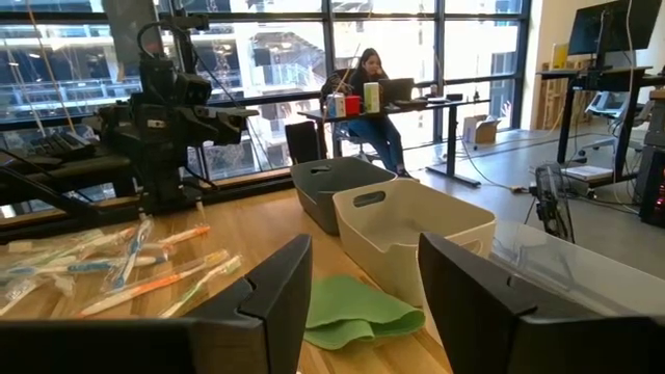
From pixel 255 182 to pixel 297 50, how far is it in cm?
310.0

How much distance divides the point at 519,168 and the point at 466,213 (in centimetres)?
354.8

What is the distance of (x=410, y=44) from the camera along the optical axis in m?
4.007

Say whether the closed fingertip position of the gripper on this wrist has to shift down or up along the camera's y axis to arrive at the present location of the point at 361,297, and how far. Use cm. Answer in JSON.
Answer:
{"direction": "down", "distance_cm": 10.0}

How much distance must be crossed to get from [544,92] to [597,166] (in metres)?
2.087

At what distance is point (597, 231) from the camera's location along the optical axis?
2216 millimetres

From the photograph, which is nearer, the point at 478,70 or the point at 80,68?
the point at 80,68

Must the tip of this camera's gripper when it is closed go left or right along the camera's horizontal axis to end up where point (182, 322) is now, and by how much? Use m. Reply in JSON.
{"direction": "left", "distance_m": 0.027}

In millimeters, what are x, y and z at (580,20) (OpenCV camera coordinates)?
(1958, -1356, 2699)

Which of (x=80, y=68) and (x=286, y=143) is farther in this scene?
(x=286, y=143)

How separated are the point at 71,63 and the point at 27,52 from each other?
0.976 ft

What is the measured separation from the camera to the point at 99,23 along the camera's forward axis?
2.850 m

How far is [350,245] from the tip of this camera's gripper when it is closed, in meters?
0.358

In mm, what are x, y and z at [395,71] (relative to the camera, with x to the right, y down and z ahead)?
(666, -1377, 3987)

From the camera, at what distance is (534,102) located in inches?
191.47

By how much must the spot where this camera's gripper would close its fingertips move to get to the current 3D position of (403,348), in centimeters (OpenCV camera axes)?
(5.0, 13.4, 20.6)

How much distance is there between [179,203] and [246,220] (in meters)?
0.171

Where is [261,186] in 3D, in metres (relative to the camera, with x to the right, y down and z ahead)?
(-0.179, -0.001, 0.773)

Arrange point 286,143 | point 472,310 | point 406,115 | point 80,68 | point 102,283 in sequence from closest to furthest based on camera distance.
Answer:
point 472,310 → point 102,283 → point 80,68 → point 286,143 → point 406,115

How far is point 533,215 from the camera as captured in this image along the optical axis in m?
2.459

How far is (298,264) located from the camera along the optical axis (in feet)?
0.268

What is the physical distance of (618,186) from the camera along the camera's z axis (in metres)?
2.769

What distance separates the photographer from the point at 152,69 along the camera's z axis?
21.84 inches

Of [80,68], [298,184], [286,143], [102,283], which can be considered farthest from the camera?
[286,143]

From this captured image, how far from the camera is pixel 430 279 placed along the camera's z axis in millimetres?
94

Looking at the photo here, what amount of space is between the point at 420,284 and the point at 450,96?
3.057m
